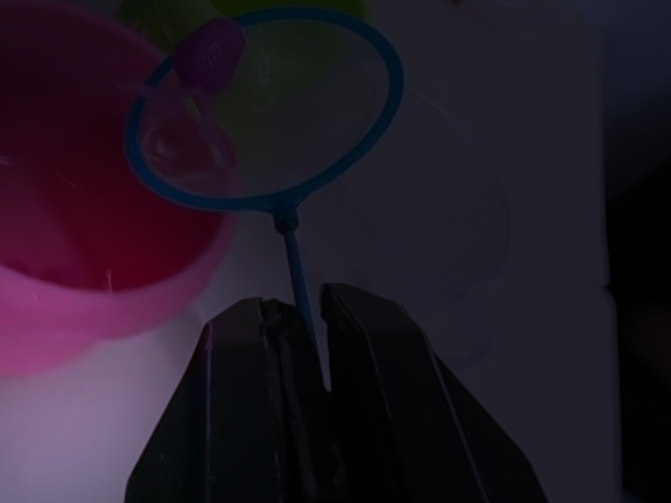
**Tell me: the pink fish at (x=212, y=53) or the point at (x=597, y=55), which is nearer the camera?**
pink fish at (x=212, y=53)

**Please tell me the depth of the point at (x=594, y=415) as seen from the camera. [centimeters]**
42.2

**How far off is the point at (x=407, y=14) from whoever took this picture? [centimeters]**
52.3

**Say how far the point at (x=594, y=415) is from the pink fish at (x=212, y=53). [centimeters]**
33.7

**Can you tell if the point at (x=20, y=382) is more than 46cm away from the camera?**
Nope.

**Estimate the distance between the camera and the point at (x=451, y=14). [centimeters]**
56.8

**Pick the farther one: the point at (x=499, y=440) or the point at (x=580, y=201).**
point at (x=580, y=201)

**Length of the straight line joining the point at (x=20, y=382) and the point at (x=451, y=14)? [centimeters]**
45.9

